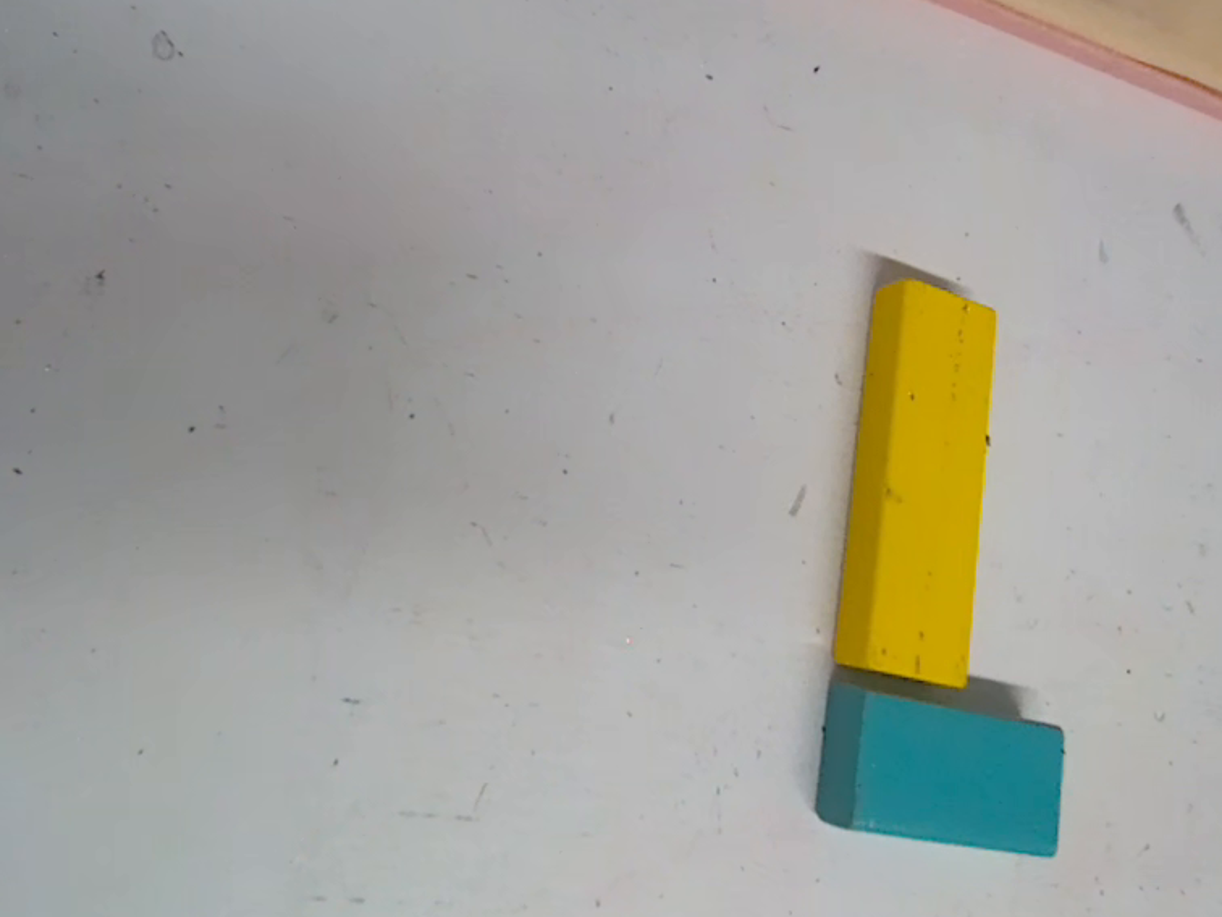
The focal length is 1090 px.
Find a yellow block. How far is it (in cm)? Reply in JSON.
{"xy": [910, 565], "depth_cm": 25.7}
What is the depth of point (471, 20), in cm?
24.9
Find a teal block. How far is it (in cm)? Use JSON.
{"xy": [943, 775], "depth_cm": 25.0}
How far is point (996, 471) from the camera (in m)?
0.290
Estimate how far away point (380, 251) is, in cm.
23.2
